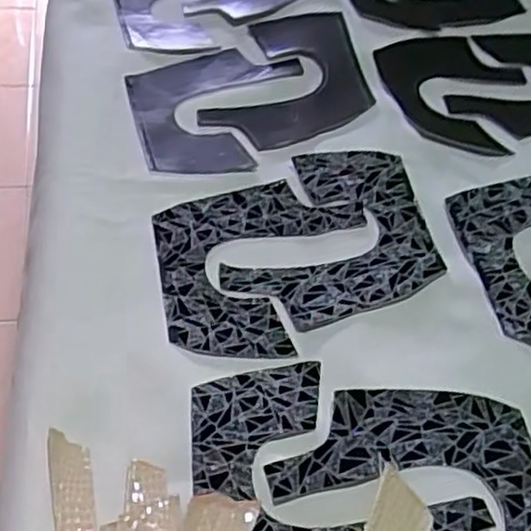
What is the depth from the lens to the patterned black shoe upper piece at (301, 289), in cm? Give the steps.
Edge pixels: (163, 309), (418, 208)
Actual size across the view ≈ 23.4 cm
Size in the image = √((418 − 163)² + (309 − 208)²) = 274 px
Focal length ≈ 720 px
Distance = focal length × actual size ÷ size in the image = 720 × 23.4 ÷ 274 = 61.5 cm
